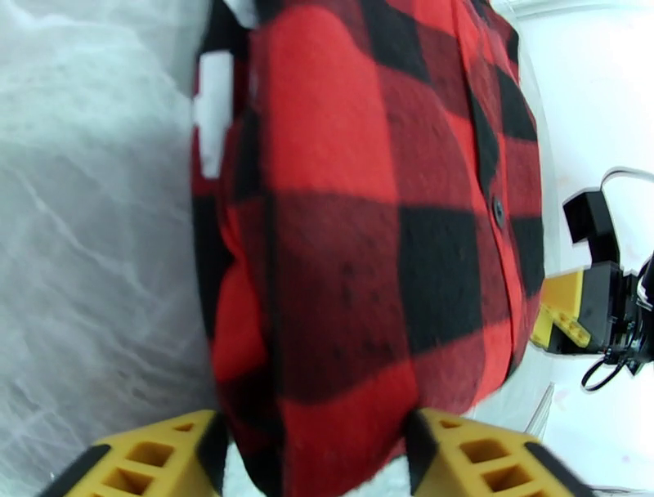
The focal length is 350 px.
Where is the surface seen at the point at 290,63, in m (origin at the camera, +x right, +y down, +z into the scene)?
(-0.006, -0.042, 0.067)

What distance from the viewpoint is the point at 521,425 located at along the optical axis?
35.3 cm

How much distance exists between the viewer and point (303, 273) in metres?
0.066

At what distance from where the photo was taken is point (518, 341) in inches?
5.04

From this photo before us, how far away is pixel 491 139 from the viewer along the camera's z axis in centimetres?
12.6

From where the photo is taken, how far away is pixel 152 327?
0.082m

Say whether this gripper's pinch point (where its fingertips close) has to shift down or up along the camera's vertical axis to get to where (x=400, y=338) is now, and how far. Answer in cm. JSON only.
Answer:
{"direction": "up", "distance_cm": 2.9}

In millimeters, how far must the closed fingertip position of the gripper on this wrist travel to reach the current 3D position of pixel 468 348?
48

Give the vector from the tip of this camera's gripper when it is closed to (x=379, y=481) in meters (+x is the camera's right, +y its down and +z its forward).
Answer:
(0.029, 0.070, 0.058)

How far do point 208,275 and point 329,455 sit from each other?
5.6 cm

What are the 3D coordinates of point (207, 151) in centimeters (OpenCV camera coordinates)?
(-3.2, -3.0, 9.1)

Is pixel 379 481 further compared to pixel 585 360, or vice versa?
pixel 585 360

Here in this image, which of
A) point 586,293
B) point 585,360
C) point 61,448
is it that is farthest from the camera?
point 585,360

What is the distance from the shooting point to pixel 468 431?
0.071 meters

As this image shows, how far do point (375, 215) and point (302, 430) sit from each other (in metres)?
0.049

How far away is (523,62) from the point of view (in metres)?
0.351

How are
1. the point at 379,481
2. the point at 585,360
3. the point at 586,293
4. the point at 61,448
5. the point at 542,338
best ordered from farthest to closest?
the point at 585,360
the point at 542,338
the point at 586,293
the point at 379,481
the point at 61,448

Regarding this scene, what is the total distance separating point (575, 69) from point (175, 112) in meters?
0.643

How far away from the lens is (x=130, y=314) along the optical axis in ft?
0.257

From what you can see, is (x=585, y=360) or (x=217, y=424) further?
(x=585, y=360)

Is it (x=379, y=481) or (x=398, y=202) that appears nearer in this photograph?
(x=398, y=202)

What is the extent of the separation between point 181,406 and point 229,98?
9.2cm

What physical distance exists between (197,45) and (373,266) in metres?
0.084

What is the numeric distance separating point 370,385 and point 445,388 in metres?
0.033

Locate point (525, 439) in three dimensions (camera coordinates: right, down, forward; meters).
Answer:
(0.050, 0.044, 0.062)

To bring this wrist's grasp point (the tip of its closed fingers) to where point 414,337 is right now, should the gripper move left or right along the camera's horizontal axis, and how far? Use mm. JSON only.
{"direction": "right", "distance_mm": 21}

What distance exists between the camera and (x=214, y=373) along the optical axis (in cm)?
9.2
